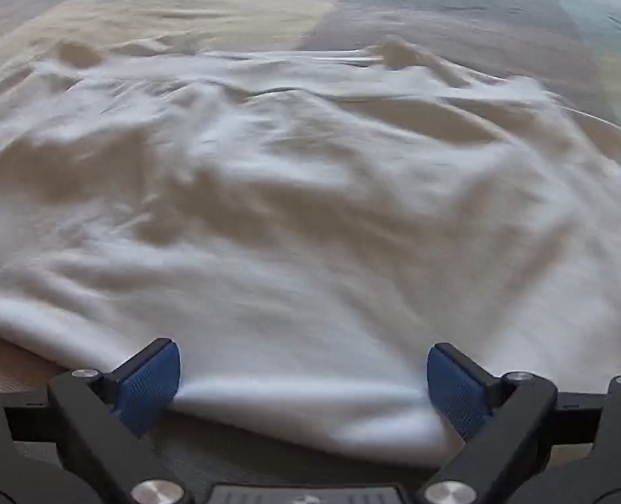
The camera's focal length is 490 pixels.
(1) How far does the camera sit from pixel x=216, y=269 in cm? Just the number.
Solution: 19.2
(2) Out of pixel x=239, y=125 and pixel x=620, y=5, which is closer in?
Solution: pixel x=239, y=125
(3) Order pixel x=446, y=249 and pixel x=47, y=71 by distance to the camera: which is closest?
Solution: pixel x=446, y=249
